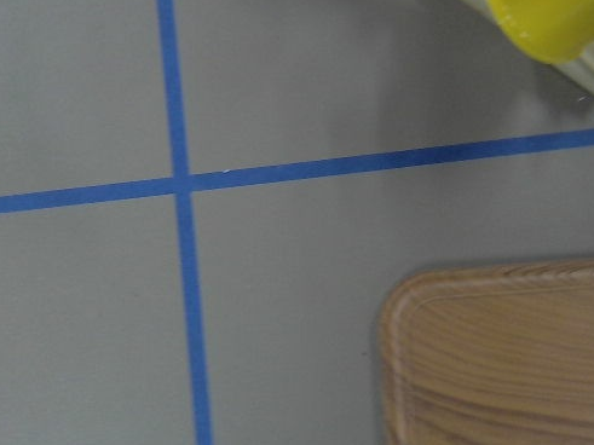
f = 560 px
(1) What distance is there between the surface at [445, 287] and the surface at [450, 13] (cm)? Round it. Number only.
Solution: 16
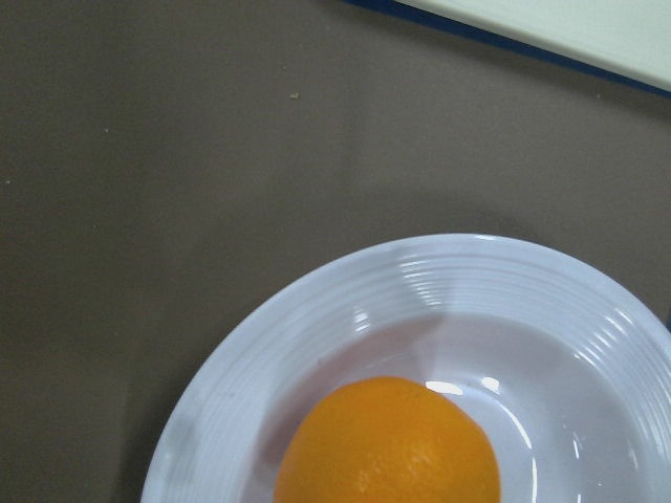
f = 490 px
(2) What distance is there between the surface at [72, 385] and the surface at [496, 439] (cm)? Round it. Number only.
Solution: 17
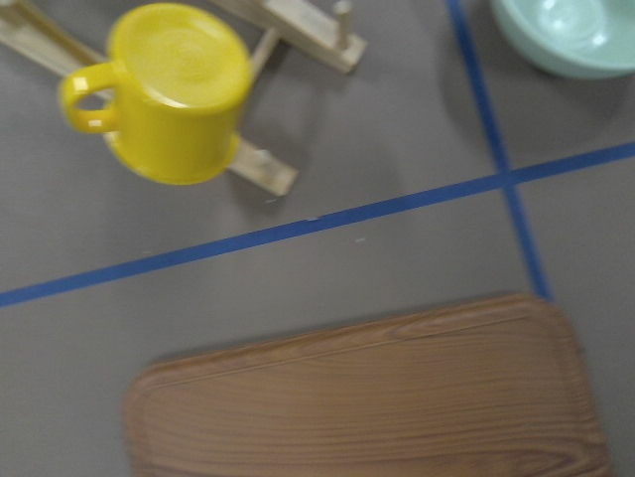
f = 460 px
(3) What distance is there between the surface at [607, 277] and the surface at [530, 149] (cm)? Round it. Number only.
Solution: 10
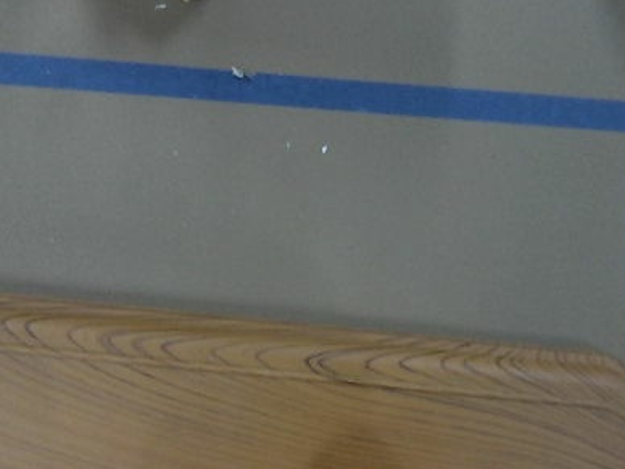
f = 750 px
(4) What distance is there between the surface at [152, 29] and the surface at [440, 434] (cm)? Round it. Number only.
Solution: 15
